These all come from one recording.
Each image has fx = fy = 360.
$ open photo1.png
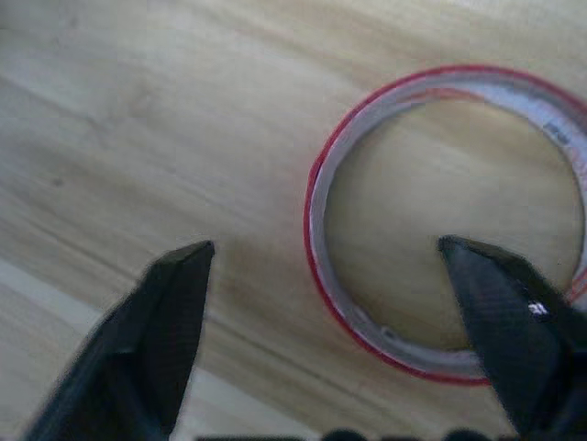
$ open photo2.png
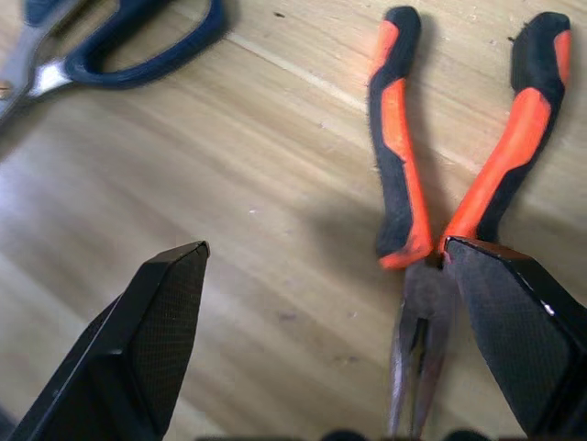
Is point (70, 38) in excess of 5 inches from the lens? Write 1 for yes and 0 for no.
1
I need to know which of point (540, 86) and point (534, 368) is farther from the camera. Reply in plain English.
Comparing point (540, 86) with point (534, 368), the object at greater depth is point (540, 86).
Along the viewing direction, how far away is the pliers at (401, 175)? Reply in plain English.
From the lens, the pliers at (401, 175) is about 5.0 inches away.
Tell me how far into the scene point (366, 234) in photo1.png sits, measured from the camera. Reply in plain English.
Relative to the camera, point (366, 234) in photo1.png sits at a depth of 4.3 inches.
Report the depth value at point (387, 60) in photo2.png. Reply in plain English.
Point (387, 60) in photo2.png is at a depth of 5.2 inches.
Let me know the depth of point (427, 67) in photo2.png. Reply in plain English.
Point (427, 67) in photo2.png is at a depth of 5.6 inches.
